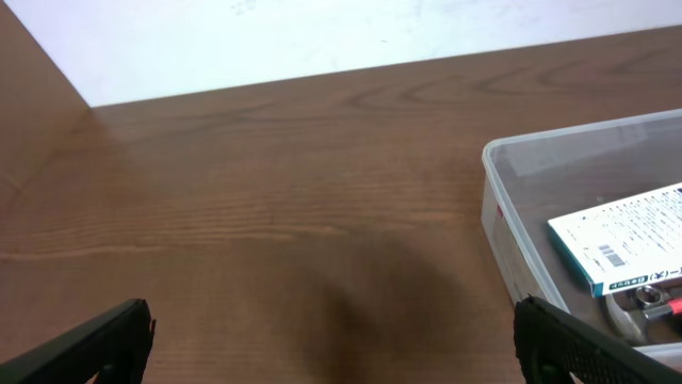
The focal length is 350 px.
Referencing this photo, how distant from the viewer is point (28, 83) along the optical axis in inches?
22.22

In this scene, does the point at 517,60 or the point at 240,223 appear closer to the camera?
the point at 240,223

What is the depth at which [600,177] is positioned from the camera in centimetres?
35.6

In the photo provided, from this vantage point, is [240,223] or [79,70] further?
[79,70]

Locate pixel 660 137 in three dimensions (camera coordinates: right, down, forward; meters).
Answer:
(0.291, -0.051, 0.315)

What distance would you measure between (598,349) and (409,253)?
0.295 m

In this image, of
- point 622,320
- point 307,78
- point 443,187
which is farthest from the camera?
point 307,78

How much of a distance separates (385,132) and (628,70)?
36.9cm

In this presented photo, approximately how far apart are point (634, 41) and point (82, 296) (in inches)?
33.57

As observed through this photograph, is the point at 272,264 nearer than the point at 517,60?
Yes

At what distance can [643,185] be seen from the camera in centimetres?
36.6

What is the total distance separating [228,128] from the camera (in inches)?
21.88

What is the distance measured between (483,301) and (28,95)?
739 millimetres

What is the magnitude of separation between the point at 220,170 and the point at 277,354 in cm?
27.9

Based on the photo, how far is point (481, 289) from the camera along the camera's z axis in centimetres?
32.1

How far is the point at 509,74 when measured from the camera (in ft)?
1.741

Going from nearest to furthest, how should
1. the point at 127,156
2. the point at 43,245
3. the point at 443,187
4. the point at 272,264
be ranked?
the point at 272,264, the point at 443,187, the point at 43,245, the point at 127,156

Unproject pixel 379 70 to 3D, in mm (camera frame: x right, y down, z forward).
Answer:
(62, -207, 589)

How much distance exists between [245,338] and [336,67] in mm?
459

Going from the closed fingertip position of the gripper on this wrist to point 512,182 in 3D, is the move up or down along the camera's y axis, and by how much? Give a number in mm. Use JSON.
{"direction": "up", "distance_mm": 43}

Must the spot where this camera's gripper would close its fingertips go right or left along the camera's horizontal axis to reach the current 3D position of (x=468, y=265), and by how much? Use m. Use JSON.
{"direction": "right", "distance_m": 0.124}

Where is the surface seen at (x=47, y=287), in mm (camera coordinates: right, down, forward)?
(-343, 110, 397)

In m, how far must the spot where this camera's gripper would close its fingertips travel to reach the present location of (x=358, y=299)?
0.247

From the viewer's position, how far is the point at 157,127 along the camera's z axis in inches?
23.31

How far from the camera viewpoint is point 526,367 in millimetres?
85

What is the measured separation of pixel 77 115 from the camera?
0.650 metres

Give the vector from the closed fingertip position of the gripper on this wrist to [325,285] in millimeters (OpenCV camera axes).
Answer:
(-17, 59, 253)
